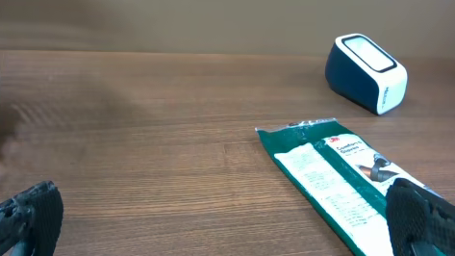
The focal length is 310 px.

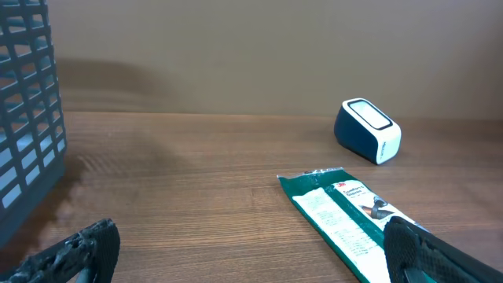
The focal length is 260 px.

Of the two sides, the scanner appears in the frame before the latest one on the right.
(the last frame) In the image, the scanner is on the right.
